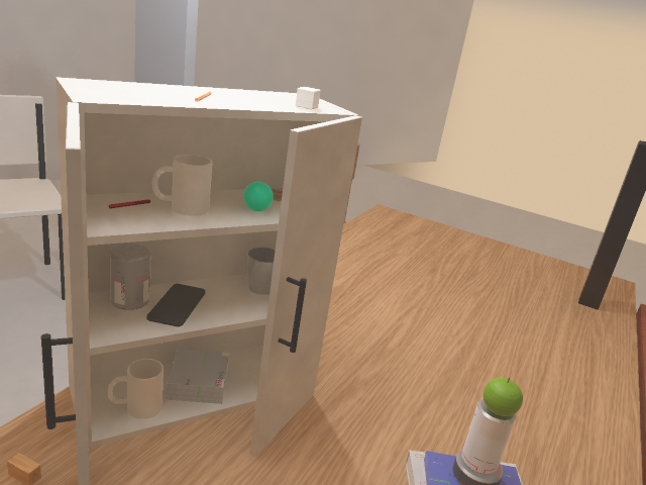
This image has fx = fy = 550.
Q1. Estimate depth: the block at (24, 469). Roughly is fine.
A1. The block at (24, 469) sits 91cm from the camera.

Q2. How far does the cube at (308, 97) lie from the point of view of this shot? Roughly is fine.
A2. Measured from the camera, the cube at (308, 97) is 98cm away.

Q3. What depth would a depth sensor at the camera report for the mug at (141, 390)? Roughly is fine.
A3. The camera is separated from the mug at (141, 390) by 105cm.

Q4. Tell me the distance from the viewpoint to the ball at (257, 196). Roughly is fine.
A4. The scene depth at the ball at (257, 196) is 102cm.

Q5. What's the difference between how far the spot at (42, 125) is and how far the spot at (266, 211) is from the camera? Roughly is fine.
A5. Taking the spot at (266, 211) as the reference, the spot at (42, 125) is farther away by 147cm.

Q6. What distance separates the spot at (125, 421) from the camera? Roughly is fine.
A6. The spot at (125, 421) has a depth from the camera of 106cm.

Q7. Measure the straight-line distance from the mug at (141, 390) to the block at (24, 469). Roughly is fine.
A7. Going straight from the mug at (141, 390) to the block at (24, 469) covers 22cm.

